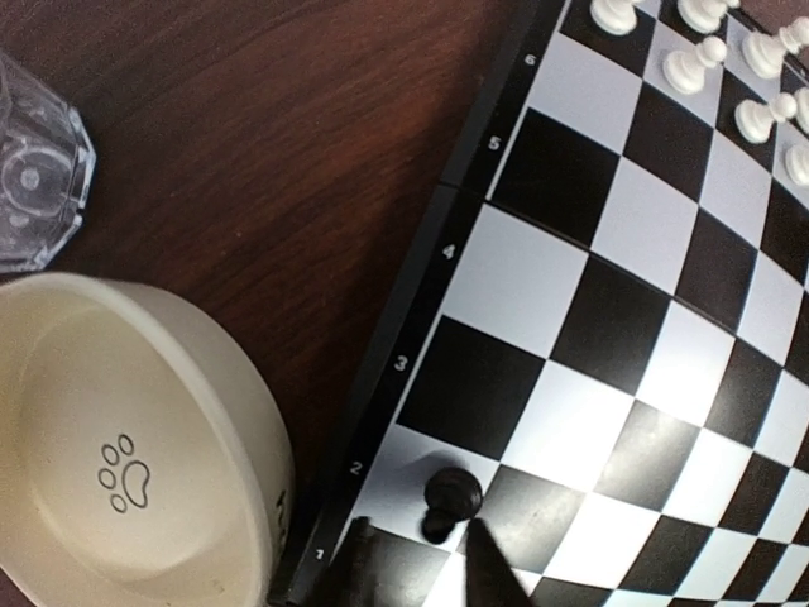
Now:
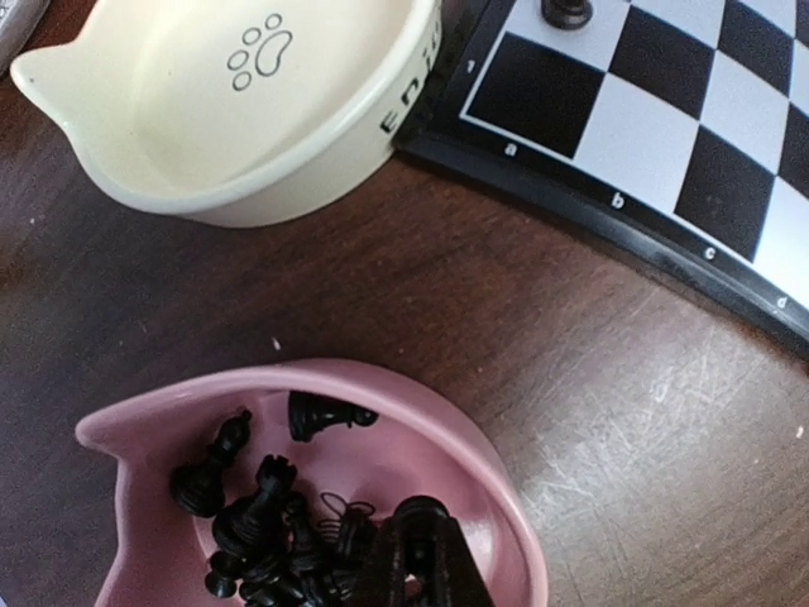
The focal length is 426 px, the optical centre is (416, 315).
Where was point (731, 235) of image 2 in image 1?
out of view
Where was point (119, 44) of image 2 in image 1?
out of view
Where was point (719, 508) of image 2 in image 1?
out of view
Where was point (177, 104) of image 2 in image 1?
[68, 499]
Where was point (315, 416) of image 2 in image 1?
out of view
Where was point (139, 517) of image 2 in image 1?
out of view
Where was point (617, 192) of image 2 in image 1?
out of view
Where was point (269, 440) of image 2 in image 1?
out of view
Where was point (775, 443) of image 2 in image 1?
out of view
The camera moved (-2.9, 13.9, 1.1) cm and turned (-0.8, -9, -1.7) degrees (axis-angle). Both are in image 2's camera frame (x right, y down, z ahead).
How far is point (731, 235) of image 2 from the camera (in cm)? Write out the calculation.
Match in image 1: out of view, so can't triangulate
Estimated depth ≈ 9.8 cm
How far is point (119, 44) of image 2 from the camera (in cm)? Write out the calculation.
Match in image 1: out of view, so can't triangulate
Estimated depth ≈ 11.0 cm
